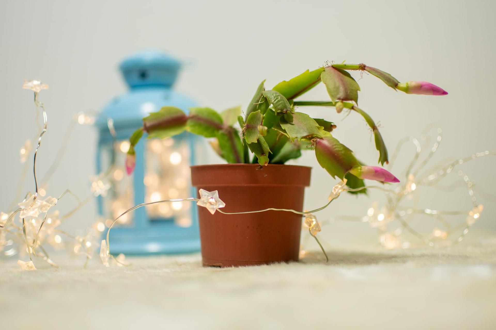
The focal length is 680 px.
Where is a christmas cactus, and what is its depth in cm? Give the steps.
Position in the image: (285, 125)
Opposite edges: (131, 137), (446, 93)
Span in the image = sqrt((446 - 131)^2 + (137 - 93)^2) = 318 px
Actual span: about 21.0 cm
Depth = focal length * actual span / span in the image = 680 * 21.0 / 318 = 44.9 cm
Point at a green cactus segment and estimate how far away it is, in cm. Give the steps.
Position in the image: (376, 136)
Opposite edges: (357, 107), (388, 162)
Span in the image = sqrt((388 - 357)^2 + (162 - 107)^2) = 63 px
Actual span: about 4.1 cm
Depth = focal length * actual span / span in the image = 680 * 4.1 / 63 = 44.3 cm
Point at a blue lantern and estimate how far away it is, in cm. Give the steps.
Position in the image: (149, 164)
Opposite edges: (143, 52), (152, 253)
Span in the image = sqrt((152 - 143)^2 + (253 - 52)^2) = 201 px
Actual span: about 19.2 cm
Depth = focal length * actual span / span in the image = 680 * 19.2 / 201 = 65.0 cm
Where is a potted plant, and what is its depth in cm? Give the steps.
Position in the image: (268, 160)
Opposite edges: (201, 212), (392, 76)
Span in the image = sqrt((392 - 201)^2 + (212 - 76)^2) = 234 px
Actual span: about 16.0 cm
Depth = focal length * actual span / span in the image = 680 * 16.0 / 234 = 46.5 cm
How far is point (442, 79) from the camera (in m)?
0.824
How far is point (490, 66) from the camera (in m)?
0.826
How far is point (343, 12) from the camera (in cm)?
84.1
